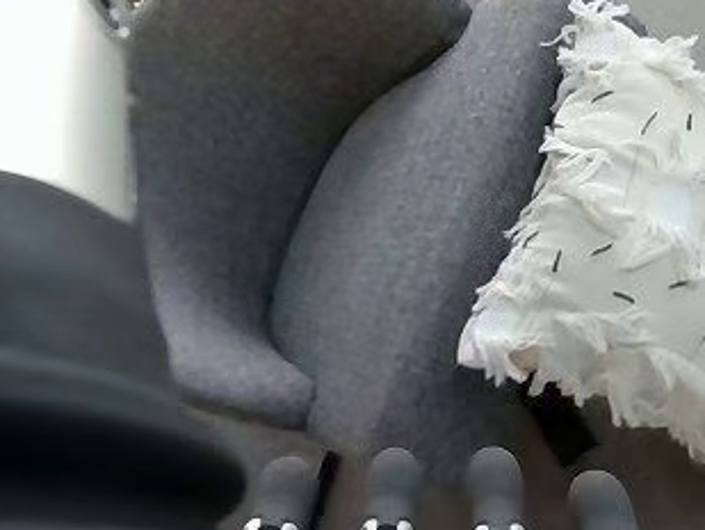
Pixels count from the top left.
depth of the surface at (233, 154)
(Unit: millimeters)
Somewhere near 1306 millimeters.

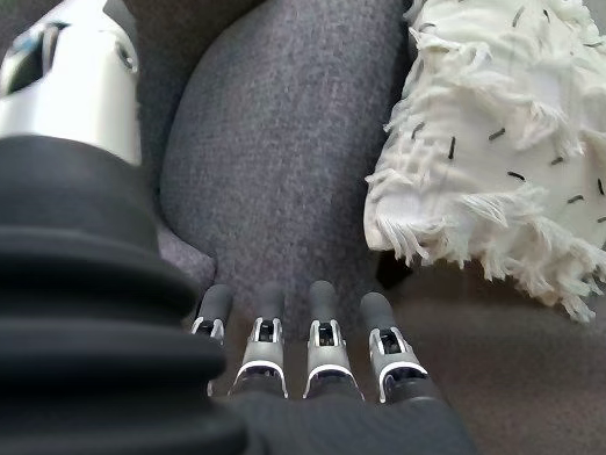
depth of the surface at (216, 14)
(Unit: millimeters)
Somewhere near 740 millimeters.

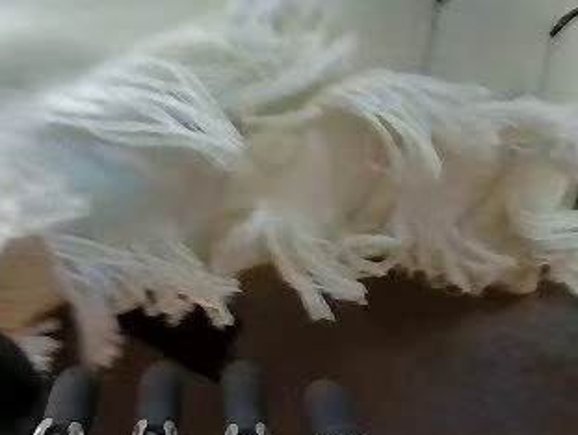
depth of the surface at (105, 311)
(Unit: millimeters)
Somewhere near 165 millimeters.

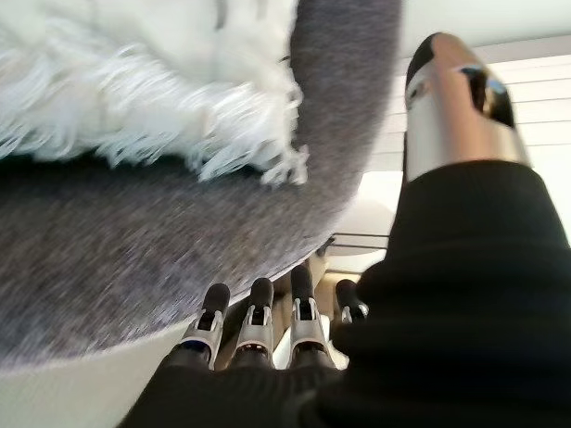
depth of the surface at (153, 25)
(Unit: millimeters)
Somewhere near 205 millimeters.

